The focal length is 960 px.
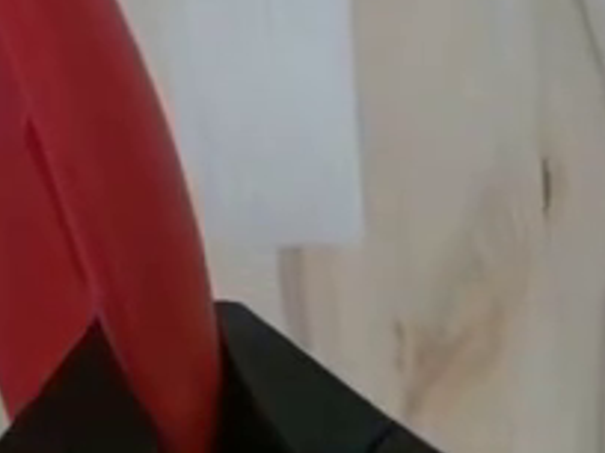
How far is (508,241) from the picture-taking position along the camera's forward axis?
24.6cm

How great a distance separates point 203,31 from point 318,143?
0.038 metres

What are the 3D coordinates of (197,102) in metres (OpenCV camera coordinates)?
(-0.025, -0.029, 0.227)

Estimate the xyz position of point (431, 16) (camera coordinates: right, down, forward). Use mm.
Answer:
(29, -50, 239)

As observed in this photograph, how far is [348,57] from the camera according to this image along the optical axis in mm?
234

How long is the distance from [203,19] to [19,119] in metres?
0.140

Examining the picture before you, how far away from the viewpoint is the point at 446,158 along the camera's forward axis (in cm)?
24.1

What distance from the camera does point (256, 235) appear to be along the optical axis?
23.2cm

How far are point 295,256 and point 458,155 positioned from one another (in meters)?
0.046

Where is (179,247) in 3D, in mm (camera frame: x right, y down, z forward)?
(-11, 2, 88)

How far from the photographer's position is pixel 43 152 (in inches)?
3.44

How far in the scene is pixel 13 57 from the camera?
3.50 inches

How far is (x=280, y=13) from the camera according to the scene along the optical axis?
0.755ft

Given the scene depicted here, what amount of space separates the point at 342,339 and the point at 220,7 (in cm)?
8.4

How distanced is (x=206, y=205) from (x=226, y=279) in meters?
0.018

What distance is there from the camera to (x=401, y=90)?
238 millimetres

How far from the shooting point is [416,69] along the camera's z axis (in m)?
0.238
